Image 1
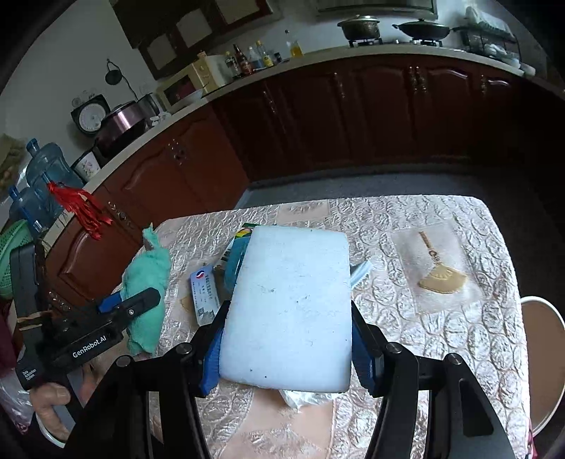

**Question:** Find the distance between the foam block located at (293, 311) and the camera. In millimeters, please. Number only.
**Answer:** 94

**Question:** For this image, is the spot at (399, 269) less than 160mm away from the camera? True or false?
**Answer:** false

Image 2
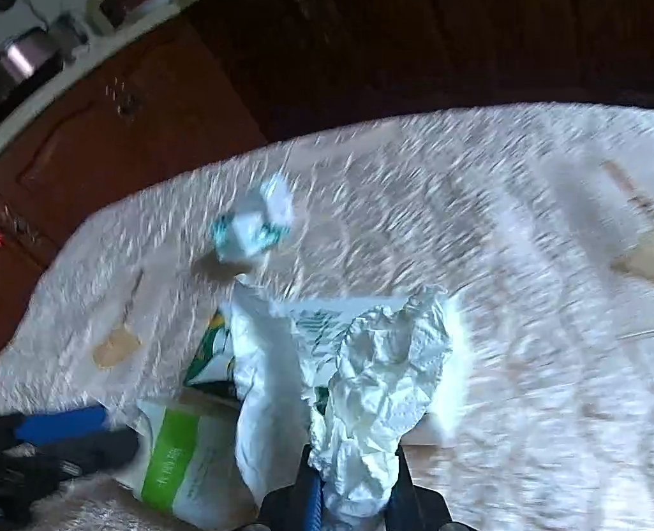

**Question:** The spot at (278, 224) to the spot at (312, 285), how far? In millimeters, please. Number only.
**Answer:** 54

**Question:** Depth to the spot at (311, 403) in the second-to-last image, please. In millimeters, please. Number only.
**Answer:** 184

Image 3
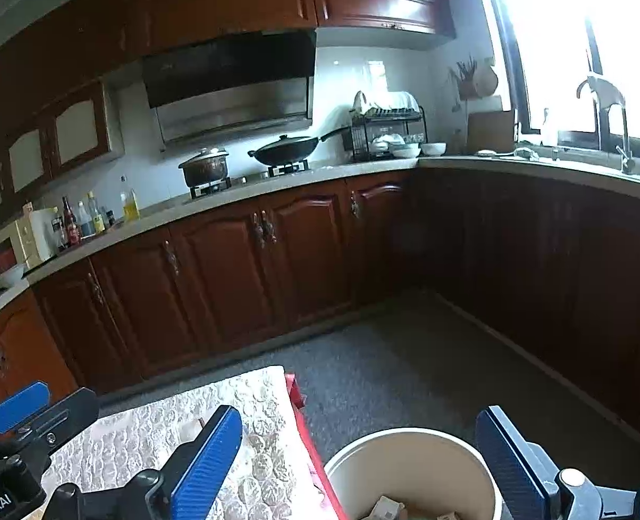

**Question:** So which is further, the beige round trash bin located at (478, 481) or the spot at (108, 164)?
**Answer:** spot at (108, 164)

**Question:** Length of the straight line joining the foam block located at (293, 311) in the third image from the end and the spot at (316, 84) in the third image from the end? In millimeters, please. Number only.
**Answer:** 1205

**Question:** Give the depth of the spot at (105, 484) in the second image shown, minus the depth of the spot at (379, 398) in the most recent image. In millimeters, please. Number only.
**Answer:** -963

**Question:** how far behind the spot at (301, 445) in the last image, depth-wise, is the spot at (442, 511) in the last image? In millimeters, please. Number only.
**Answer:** 59

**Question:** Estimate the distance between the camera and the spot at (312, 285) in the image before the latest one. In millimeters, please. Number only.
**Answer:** 222

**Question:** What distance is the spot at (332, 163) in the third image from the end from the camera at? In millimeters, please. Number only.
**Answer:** 1261

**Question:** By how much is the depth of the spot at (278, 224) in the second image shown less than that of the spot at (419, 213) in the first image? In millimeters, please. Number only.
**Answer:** 43

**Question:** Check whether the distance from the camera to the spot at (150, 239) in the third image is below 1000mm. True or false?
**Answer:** false

